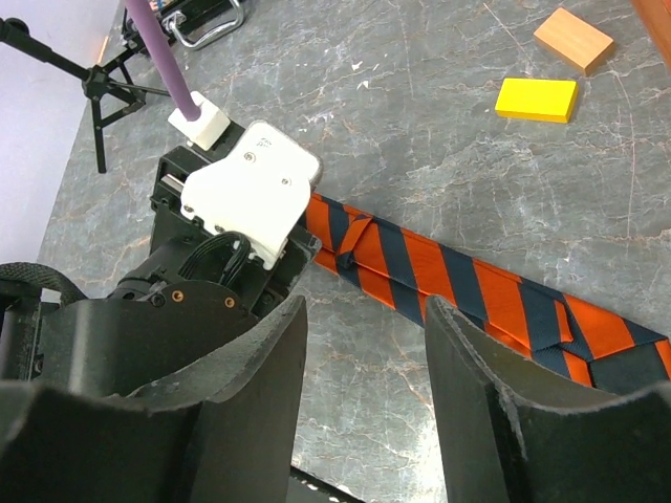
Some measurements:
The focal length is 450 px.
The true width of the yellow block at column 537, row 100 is 2.7 cm.
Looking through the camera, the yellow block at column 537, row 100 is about 30.9 cm away.
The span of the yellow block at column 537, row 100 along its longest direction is 5.0 cm.
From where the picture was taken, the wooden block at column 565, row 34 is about 30.9 cm away.
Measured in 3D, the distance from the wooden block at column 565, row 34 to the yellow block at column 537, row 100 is 5.0 cm.
